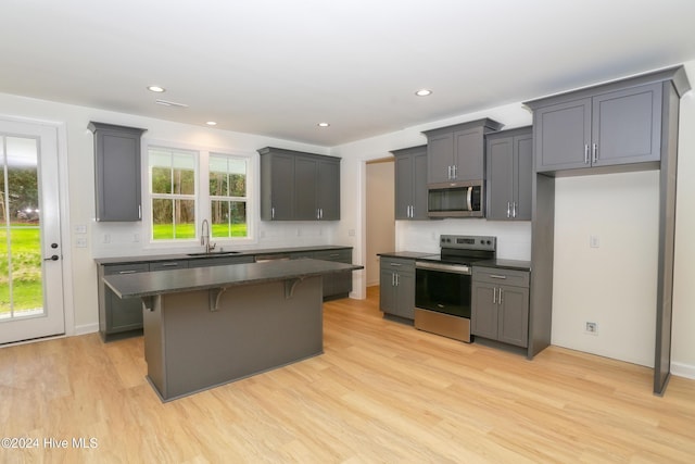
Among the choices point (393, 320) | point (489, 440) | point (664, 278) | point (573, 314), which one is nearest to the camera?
point (489, 440)

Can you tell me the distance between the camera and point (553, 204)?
12.3 feet

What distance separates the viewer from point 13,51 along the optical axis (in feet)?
9.12

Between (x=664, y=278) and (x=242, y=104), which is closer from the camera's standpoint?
(x=664, y=278)

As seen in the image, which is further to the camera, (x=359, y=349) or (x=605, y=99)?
(x=359, y=349)

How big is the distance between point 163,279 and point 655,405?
3698 millimetres

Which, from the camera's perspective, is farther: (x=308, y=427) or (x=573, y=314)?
(x=573, y=314)

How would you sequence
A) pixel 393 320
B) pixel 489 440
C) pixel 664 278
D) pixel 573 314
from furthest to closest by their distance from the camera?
pixel 393 320 → pixel 573 314 → pixel 664 278 → pixel 489 440

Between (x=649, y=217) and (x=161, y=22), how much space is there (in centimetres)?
418

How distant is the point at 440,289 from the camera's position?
4.18 m

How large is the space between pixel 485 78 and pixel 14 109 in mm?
4748

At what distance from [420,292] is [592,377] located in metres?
1.83

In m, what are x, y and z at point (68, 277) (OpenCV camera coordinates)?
(-3.16, 0.52, 4.12)

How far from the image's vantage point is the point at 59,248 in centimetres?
406

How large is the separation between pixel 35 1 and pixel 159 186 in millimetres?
2807

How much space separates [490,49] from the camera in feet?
9.09

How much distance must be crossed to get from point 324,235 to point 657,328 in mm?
4694

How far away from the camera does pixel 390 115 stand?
4531mm

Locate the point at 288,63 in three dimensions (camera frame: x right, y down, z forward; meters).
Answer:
(-0.49, -1.40, 3.03)

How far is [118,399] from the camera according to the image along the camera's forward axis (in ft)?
8.87

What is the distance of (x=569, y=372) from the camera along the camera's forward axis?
3211mm

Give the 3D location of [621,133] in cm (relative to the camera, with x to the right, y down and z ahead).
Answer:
(221, -80, 293)

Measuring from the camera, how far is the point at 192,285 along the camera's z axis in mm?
2516
